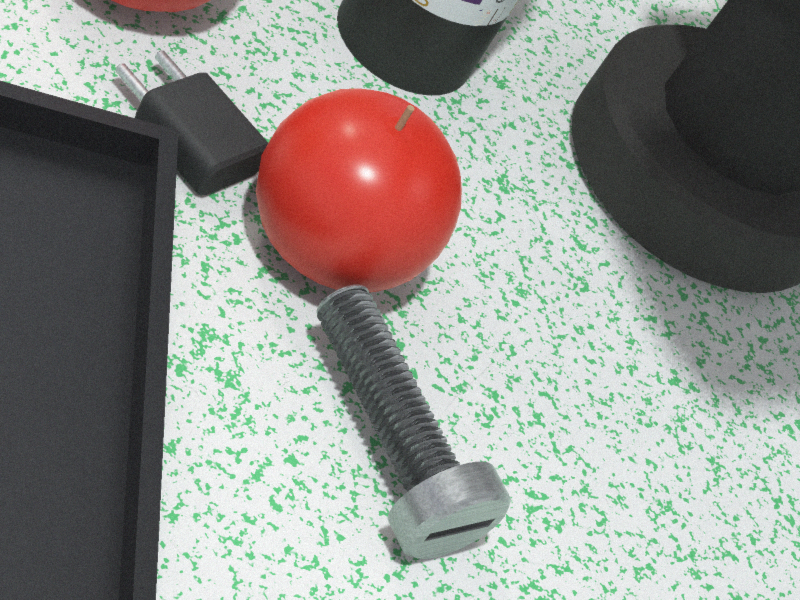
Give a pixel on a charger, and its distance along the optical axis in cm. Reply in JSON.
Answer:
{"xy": [201, 125], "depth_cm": 65.2}

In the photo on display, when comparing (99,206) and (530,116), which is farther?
(530,116)

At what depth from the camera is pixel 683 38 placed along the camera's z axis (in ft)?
2.56

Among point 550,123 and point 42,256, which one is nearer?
point 42,256

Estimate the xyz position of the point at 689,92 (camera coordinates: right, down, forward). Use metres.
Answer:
(0.114, -0.082, 0.732)

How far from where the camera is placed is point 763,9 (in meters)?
0.70

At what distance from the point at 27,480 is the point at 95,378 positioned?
0.05 metres

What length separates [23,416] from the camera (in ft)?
1.85

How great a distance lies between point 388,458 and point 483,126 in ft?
0.59

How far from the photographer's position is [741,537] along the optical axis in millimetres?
665

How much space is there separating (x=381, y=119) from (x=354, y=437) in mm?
106

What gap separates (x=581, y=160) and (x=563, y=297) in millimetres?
73

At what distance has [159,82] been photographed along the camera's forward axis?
682mm

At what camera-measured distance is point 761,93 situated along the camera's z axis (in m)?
0.71

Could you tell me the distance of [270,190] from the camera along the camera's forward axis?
623 millimetres

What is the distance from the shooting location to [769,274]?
2.425 ft

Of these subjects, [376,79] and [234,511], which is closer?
[234,511]

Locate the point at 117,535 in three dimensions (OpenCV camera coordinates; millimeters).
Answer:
(-84, 70, 551)
